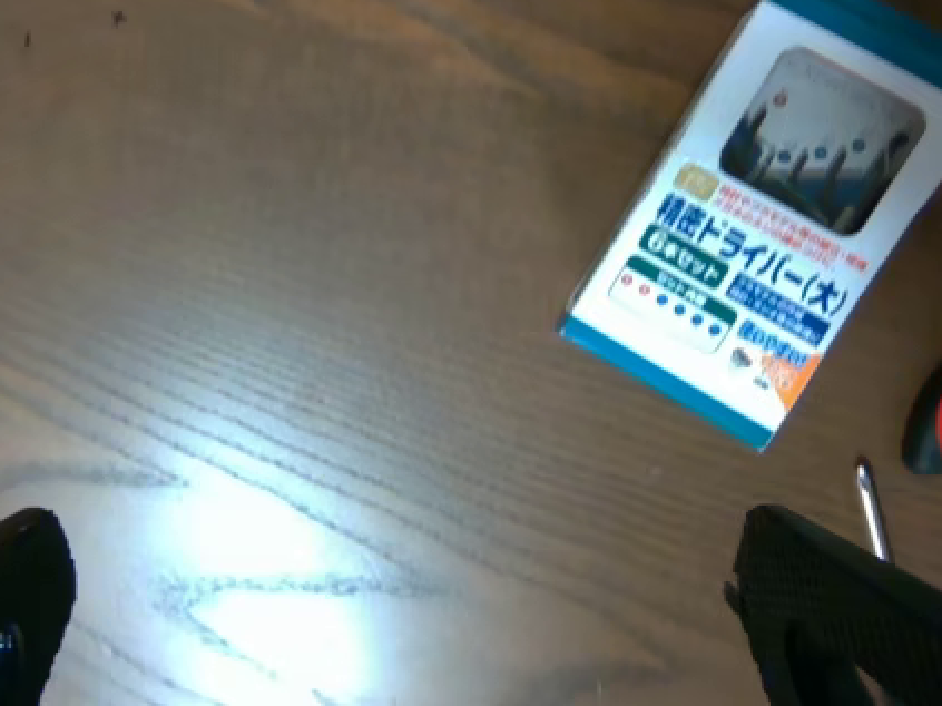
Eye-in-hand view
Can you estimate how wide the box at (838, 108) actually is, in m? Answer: 0.074 m.
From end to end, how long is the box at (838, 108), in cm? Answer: 14.4 cm.
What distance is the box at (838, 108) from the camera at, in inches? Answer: 8.8 in.
